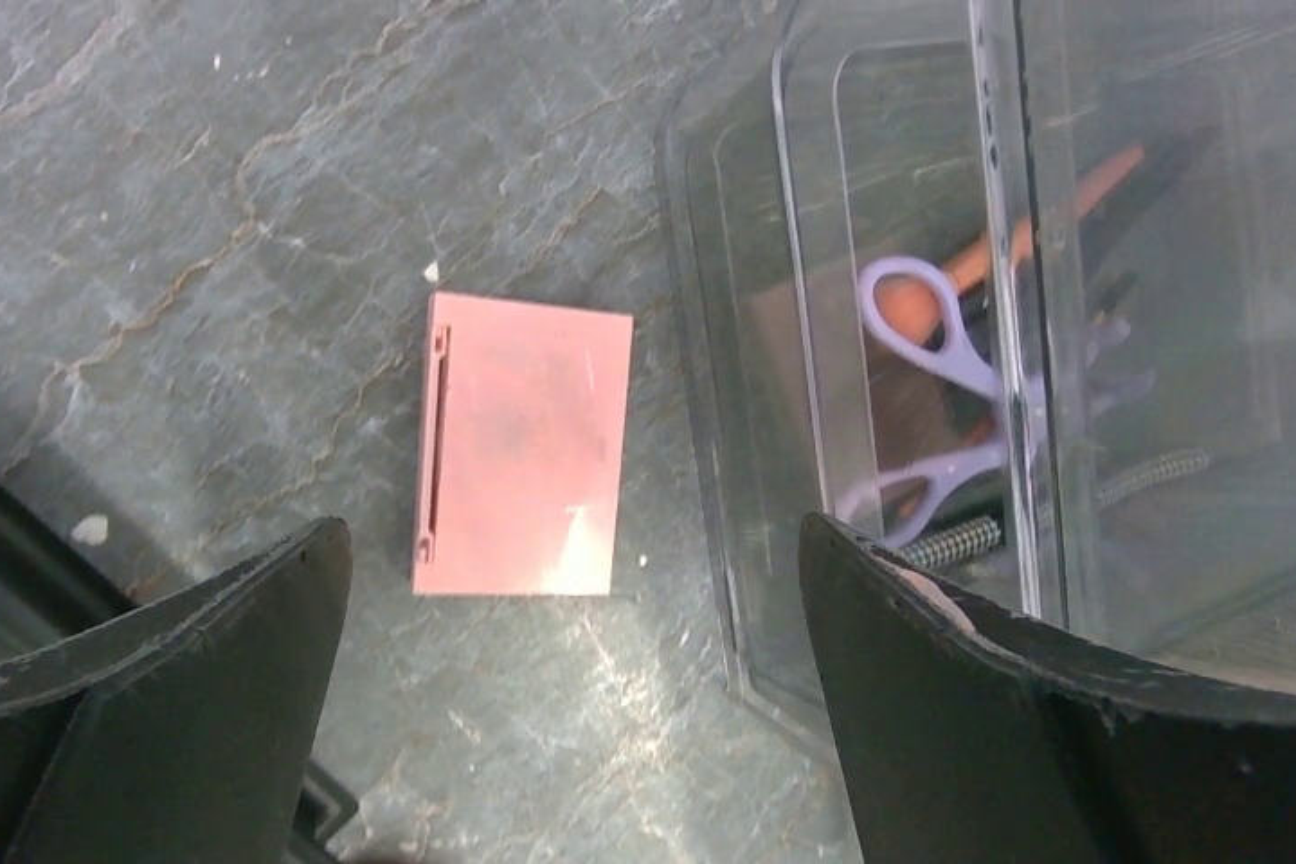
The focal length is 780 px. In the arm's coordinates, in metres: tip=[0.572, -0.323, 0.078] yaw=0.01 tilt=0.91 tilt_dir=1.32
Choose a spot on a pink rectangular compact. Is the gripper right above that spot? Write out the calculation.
Pink rectangular compact: at (522, 414)
Where the gripper would land: (512, 506)
Gap right in the picture ≈ 0.003 m
Gap up in the picture ≈ 0.022 m
Picture right, in the arm's axes = (cos(yaw), sin(yaw)) = (cos(0.01), sin(0.01)) = (1.000, 0.010)
Picture up, in the arm's axes = (-sin(yaw), cos(yaw)) = (-0.010, 1.000)
Move = gap right × picture right + gap up × picture up = 0.003 × (1.000, 0.010) + 0.022 × (-0.010, 1.000) = (0.003, 0.022) m
Goal = tip + move = (0.572, -0.323) + (0.003, 0.022) = (0.575, -0.301) m
Length of the move = √(0.003² + 0.022²) = 0.022 m
Lined up (within 0.02 m)? 0.022 ≥ 0.02, so no
